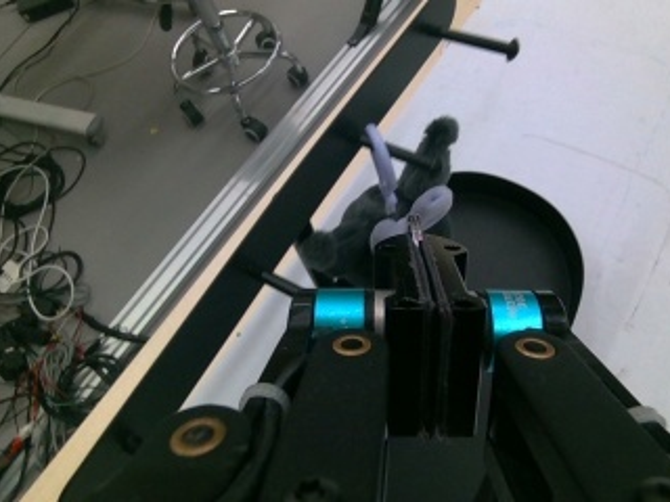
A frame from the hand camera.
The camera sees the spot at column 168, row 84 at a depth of 1462 millimetres.
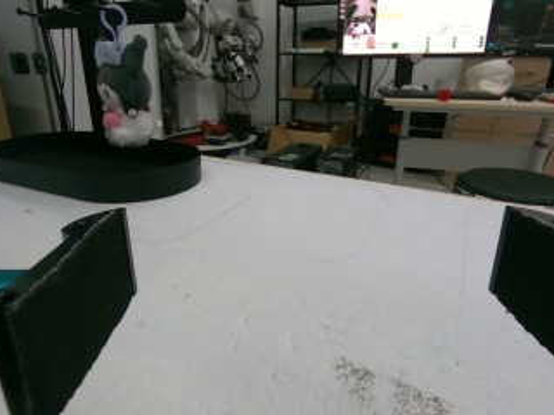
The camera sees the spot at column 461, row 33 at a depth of 1507 millimetres.
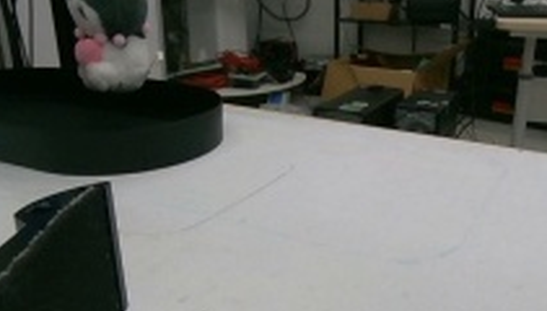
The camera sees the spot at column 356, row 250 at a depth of 273 millimetres.
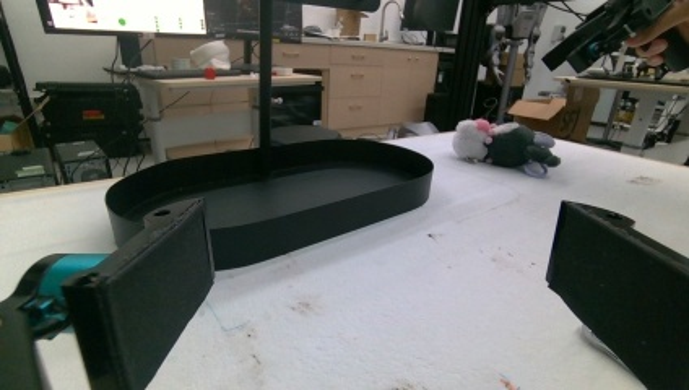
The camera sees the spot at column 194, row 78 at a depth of 1373 millimetres.
